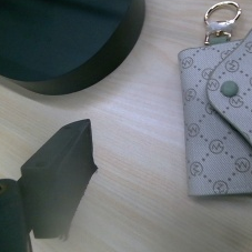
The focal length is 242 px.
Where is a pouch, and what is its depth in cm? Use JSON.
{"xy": [233, 119], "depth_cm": 13.9}
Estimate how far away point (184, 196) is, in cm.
16.0
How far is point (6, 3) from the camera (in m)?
0.257
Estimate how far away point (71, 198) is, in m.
0.077
